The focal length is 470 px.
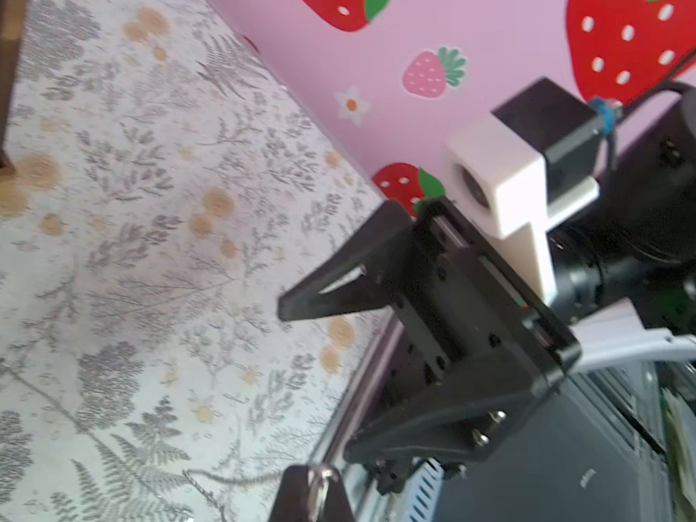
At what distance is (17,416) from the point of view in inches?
13.10

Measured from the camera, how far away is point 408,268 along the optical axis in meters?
0.253

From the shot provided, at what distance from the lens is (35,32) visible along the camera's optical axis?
461 millimetres

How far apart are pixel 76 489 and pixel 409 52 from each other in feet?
1.989

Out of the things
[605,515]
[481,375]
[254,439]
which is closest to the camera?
[481,375]

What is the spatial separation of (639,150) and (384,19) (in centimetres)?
50.6

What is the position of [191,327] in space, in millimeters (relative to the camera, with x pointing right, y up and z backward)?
(-148, -57, -438)

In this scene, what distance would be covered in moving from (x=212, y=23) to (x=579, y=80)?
506 mm

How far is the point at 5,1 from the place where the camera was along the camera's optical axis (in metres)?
0.244

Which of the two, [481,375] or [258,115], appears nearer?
[481,375]

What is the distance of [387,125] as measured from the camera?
72.9 cm

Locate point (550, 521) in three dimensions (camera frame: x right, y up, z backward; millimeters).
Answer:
(250, -299, -622)

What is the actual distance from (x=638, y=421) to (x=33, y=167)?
0.975 meters

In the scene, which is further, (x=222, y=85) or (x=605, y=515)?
(x=605, y=515)

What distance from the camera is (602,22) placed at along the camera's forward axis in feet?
1.789

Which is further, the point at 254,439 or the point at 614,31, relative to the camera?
the point at 614,31

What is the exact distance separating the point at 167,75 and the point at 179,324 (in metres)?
0.300

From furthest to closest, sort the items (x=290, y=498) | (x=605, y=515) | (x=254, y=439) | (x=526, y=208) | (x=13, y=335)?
1. (x=605, y=515)
2. (x=254, y=439)
3. (x=13, y=335)
4. (x=526, y=208)
5. (x=290, y=498)

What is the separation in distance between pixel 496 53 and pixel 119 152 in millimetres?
483

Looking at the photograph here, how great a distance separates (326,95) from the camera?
0.742 m

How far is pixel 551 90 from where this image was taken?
6.64 inches

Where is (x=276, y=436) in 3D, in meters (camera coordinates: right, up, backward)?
(-0.069, -0.152, -0.449)

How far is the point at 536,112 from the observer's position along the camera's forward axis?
6.55 inches
